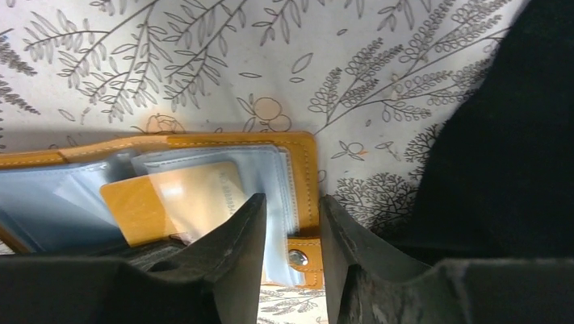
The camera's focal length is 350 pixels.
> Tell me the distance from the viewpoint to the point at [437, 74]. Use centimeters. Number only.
11.1
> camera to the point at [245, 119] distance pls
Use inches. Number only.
5.2
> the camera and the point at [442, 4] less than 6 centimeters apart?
no
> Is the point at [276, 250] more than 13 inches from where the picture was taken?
no
